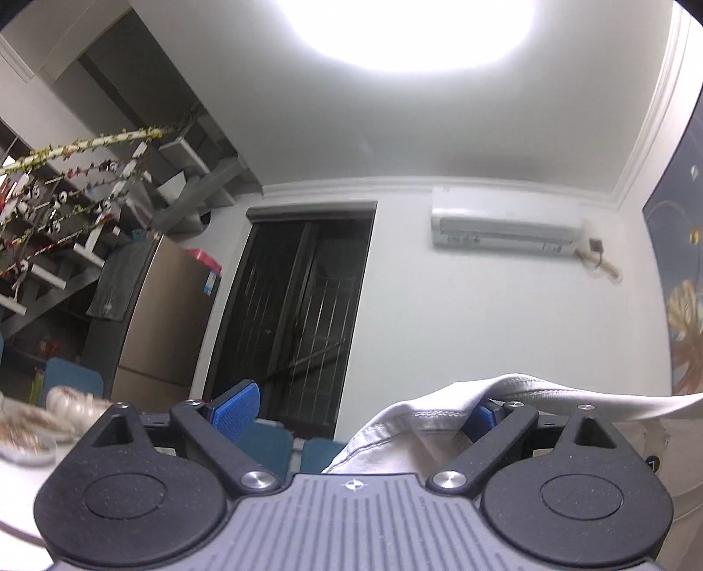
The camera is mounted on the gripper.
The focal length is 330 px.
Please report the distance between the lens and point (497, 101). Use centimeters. 122.8
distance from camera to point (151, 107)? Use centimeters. 209.4
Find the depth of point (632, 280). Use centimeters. 135.5
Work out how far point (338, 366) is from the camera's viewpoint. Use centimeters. 173.5
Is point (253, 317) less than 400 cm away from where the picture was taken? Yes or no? Yes.
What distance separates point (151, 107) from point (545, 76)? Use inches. 116.9
